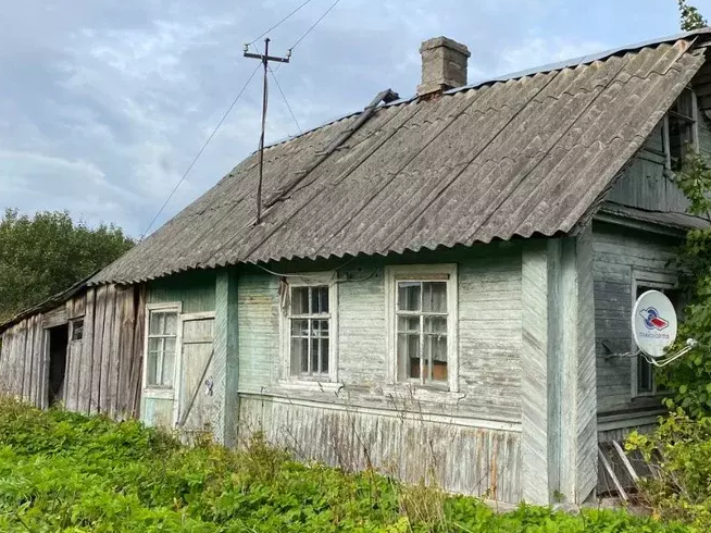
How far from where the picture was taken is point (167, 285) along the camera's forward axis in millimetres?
12090

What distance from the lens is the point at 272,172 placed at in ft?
44.0

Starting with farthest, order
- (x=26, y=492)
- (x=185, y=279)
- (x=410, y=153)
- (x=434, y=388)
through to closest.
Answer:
(x=185, y=279) → (x=410, y=153) → (x=434, y=388) → (x=26, y=492)

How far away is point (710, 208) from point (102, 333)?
422 inches

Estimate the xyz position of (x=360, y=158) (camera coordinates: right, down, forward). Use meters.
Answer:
(0.10, -1.64, 10.91)

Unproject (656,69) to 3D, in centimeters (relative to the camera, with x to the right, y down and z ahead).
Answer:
(346, -227, 796)

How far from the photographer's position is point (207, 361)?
10.9 meters

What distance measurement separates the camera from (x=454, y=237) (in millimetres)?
6726

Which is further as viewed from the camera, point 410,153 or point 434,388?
point 410,153

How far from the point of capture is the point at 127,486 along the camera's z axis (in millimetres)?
6939

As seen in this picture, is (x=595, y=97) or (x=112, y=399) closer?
(x=595, y=97)

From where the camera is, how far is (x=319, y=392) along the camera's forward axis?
878 cm

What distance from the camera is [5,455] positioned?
301 inches

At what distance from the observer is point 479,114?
31.8 ft

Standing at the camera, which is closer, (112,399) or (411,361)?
(411,361)

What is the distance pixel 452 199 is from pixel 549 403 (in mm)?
2525

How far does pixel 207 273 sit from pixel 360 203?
325 centimetres

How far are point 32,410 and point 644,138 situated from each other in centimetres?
1013

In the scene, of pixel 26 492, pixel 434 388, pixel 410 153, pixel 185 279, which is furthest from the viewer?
pixel 185 279

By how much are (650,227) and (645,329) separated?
1506 mm

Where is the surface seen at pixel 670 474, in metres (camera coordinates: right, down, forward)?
(2.48, 1.63, 5.21)

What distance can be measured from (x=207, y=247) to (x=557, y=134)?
5606 millimetres

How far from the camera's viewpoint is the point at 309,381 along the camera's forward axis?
9.00 meters
